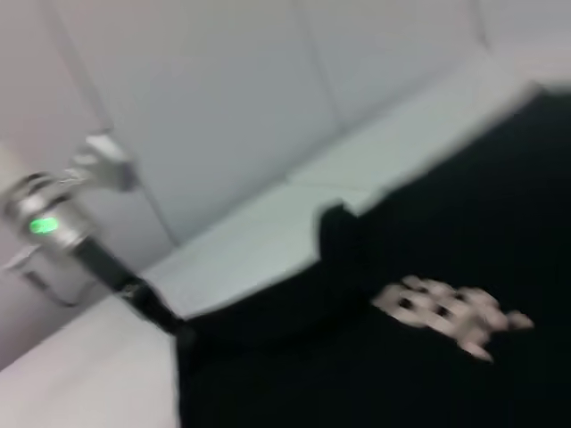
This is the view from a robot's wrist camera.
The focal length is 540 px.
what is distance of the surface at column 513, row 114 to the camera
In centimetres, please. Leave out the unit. 69.8
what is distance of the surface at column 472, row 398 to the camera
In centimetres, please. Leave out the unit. 35.1
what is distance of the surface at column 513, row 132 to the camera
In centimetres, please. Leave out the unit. 65.3
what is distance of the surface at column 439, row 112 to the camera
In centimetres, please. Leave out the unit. 82.9
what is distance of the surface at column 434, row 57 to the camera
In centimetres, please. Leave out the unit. 111.9
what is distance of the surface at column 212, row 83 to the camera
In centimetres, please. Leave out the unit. 94.1
